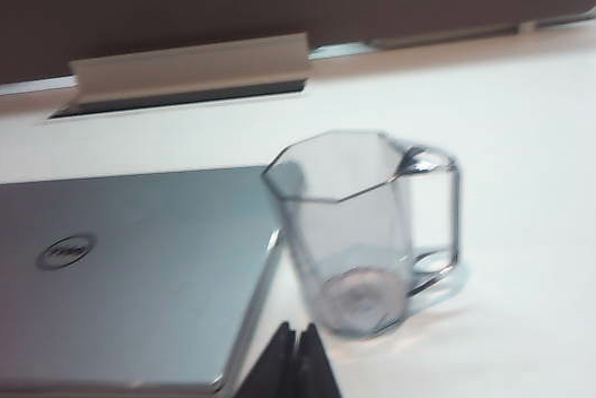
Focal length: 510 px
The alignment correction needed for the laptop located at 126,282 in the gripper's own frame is 14.3 centimeters left and 17.9 centimeters down.
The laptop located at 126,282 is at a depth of 34.7 centimeters.
